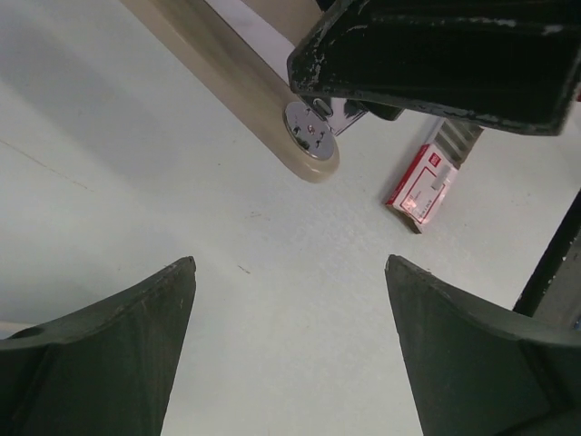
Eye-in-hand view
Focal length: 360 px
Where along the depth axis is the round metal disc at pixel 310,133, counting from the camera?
16.0cm.
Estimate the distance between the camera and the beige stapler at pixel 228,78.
14.2cm.
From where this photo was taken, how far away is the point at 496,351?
6.9cm.
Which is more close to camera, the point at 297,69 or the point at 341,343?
The point at 297,69.
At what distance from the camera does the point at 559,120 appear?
8.8cm.
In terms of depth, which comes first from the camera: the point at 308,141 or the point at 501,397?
The point at 501,397.
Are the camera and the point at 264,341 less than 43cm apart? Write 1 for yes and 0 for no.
1
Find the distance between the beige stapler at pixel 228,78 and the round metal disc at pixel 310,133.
4.2cm.
